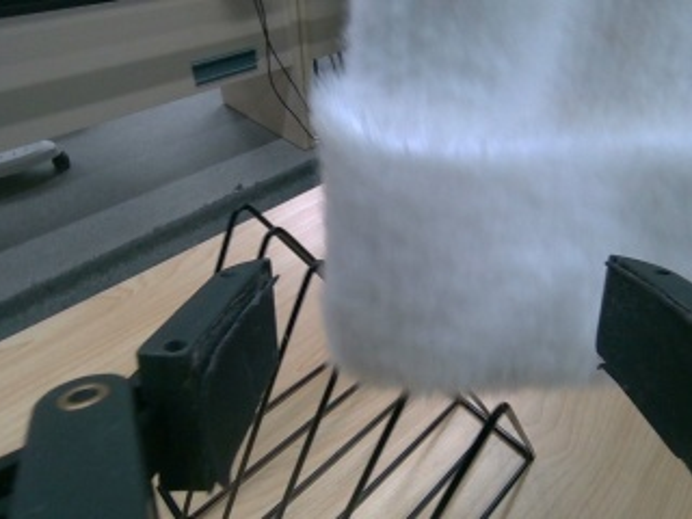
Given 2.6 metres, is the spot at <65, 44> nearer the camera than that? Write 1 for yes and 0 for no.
1

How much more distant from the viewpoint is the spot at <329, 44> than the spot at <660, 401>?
About 1.572 metres

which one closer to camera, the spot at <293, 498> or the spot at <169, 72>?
The spot at <293, 498>

